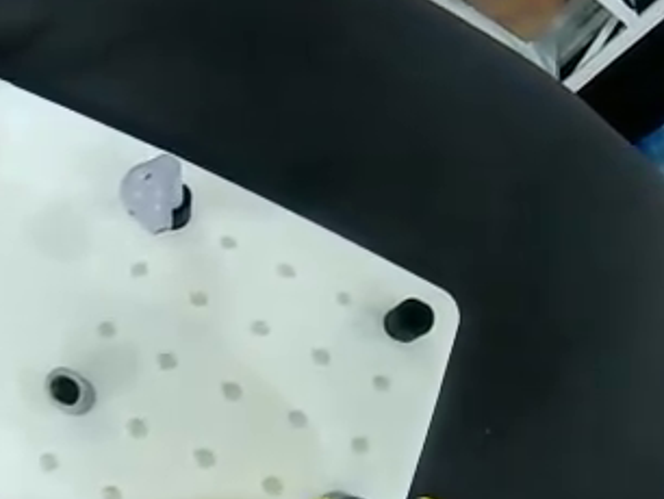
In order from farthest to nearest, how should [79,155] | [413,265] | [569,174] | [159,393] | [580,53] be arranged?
[580,53], [569,174], [413,265], [79,155], [159,393]

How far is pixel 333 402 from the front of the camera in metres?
0.127

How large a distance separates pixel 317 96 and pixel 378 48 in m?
0.052

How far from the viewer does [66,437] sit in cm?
10.0

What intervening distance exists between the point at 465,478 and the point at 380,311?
0.063 meters

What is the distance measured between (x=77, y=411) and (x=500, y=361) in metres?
0.141

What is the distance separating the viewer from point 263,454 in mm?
115

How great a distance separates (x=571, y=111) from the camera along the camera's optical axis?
9.85 inches

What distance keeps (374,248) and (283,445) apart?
0.245 feet

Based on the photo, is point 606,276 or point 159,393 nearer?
point 159,393

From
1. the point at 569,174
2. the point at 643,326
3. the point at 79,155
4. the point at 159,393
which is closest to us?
the point at 159,393

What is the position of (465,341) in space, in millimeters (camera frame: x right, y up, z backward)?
(47, -32, -156)

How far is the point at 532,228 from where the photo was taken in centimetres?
19.2

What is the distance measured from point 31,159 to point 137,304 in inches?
2.63

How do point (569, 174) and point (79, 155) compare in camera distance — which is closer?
point (79, 155)

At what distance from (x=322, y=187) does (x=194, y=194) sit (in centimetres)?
4.6

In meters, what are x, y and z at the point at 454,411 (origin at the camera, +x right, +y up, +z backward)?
(0.041, -0.054, -0.143)

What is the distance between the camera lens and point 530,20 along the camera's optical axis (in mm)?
1357

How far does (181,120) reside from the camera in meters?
0.159

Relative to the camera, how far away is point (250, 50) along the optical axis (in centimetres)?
18.4

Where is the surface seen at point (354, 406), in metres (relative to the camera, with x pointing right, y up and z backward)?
(0.006, -0.046, -0.128)

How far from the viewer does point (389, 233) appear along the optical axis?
0.542 feet
